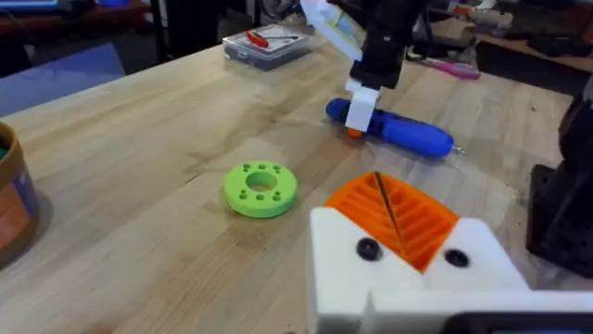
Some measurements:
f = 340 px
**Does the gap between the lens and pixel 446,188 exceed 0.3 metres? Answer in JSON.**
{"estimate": true}

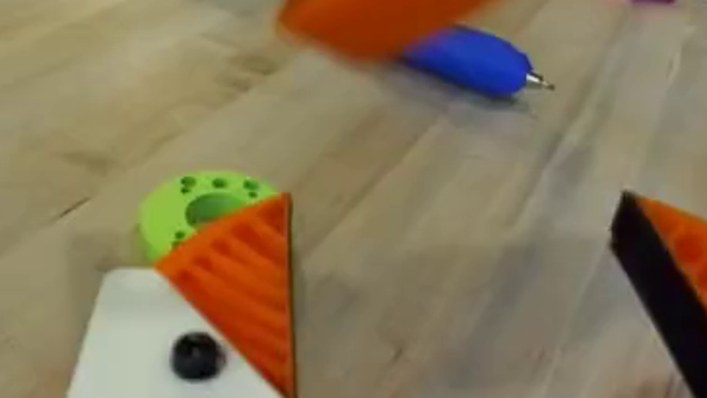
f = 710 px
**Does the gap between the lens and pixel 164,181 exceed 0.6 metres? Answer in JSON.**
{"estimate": false}

